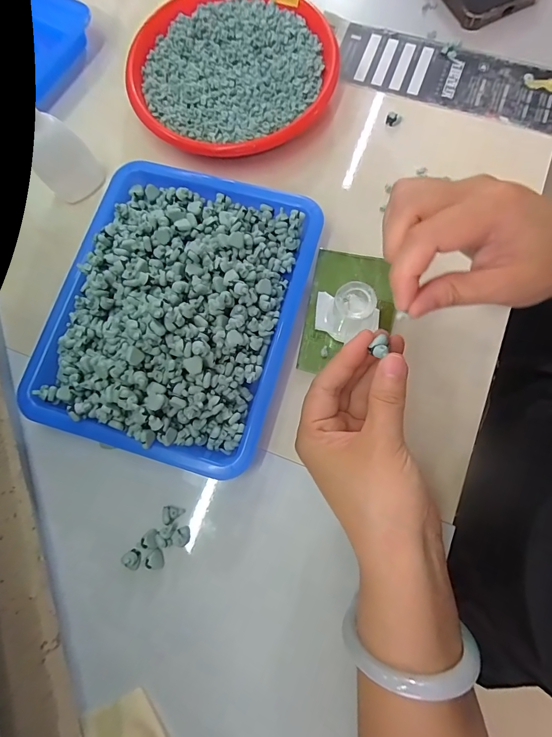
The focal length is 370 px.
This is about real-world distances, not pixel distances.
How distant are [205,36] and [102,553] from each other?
43.7 centimetres

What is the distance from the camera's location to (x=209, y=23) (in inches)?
13.10

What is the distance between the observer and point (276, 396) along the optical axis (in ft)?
0.902

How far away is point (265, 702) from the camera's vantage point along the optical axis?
0.232m

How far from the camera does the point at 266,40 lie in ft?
1.086

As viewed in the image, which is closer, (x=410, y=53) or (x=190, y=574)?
(x=190, y=574)

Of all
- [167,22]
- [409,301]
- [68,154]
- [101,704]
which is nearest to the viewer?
[409,301]

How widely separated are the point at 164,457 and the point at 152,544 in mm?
59

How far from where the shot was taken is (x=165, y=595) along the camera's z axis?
0.246 meters

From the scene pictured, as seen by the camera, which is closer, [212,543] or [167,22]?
[212,543]

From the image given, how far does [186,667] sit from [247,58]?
0.482 meters

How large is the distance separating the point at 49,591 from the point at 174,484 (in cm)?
9.8

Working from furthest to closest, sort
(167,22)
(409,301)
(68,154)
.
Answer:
(167,22), (68,154), (409,301)

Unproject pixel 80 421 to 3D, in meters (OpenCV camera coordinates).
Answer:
(-0.133, 0.036, 0.252)

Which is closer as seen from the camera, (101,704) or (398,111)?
(101,704)

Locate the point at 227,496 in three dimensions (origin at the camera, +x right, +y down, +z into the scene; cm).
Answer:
(-3.4, 9.0, 26.0)

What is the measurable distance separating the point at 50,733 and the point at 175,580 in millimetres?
101

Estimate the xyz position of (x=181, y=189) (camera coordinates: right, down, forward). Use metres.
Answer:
(-0.073, -0.138, 0.285)

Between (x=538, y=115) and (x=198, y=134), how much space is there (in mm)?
292

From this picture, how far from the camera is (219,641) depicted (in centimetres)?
24.1

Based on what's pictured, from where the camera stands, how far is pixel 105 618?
24.2cm

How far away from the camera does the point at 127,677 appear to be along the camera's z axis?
23.5 cm

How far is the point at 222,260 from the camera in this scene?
263mm
